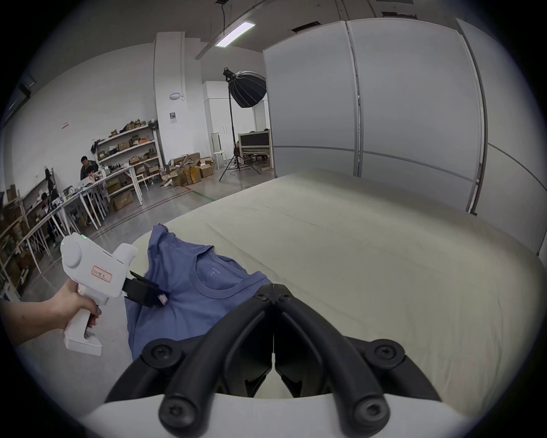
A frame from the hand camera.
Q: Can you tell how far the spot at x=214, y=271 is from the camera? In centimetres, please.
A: approx. 31.5 cm
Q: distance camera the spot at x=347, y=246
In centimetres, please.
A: approx. 36.6 cm
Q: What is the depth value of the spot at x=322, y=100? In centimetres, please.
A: approx. 109.3 cm
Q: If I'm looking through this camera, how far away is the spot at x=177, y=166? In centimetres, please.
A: approx. 326.0 cm
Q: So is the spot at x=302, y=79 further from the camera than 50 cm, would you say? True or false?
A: true
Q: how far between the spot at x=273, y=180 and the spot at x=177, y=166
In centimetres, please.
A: approx. 344.1 cm
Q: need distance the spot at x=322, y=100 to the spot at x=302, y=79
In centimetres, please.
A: approx. 30.4 cm
